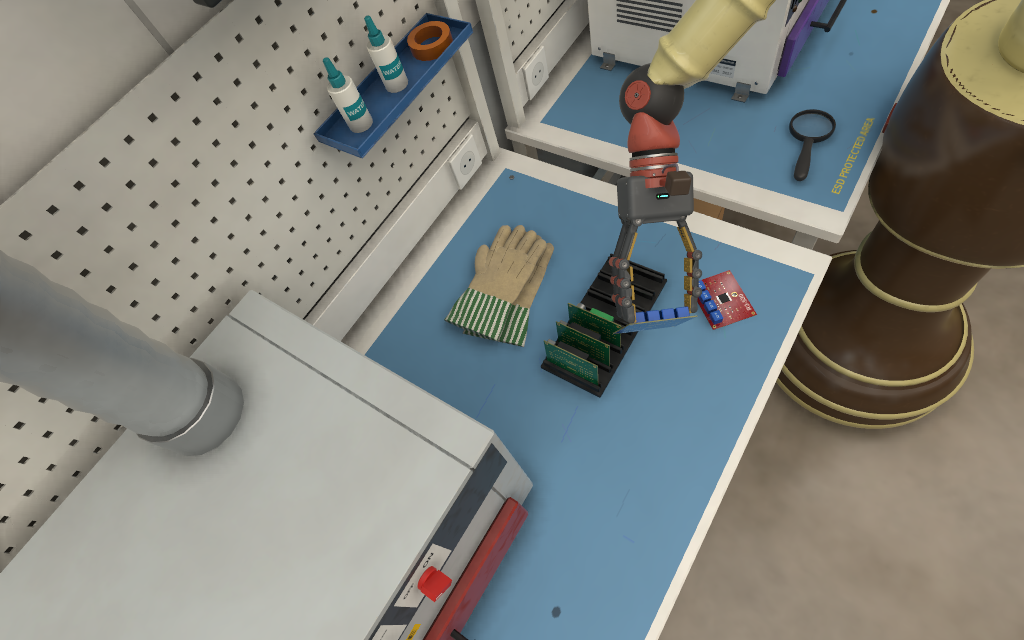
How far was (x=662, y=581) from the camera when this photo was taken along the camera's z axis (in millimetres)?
788

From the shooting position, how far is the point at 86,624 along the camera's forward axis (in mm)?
614

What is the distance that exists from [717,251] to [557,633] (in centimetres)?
70.0

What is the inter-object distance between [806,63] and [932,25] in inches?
10.73

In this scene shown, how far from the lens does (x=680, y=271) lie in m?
1.020

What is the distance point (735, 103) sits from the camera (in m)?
1.188

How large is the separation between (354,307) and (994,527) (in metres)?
1.718

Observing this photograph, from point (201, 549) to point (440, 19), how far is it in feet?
2.800

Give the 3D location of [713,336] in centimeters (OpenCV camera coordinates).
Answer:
(34.8, 2.8, 94.8)

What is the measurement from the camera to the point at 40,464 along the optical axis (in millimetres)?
693

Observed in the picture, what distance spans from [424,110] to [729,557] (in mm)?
1399

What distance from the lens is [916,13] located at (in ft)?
3.969

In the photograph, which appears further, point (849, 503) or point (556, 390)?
point (849, 503)

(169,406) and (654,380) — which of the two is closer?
(169,406)

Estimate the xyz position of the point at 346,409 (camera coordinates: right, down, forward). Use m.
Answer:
(-0.204, 0.110, 0.678)

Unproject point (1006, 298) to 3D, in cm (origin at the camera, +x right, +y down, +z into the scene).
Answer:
(154.7, -6.7, 171.9)

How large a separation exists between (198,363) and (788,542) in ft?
5.033

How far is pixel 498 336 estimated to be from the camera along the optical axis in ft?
3.304

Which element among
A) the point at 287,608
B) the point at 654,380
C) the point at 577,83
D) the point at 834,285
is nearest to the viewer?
the point at 287,608

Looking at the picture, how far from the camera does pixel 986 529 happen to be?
56.99 inches

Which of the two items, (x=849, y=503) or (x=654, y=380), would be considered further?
(x=849, y=503)

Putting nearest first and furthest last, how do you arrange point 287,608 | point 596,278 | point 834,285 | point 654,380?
1. point 287,608
2. point 654,380
3. point 596,278
4. point 834,285

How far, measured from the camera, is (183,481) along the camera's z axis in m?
0.675
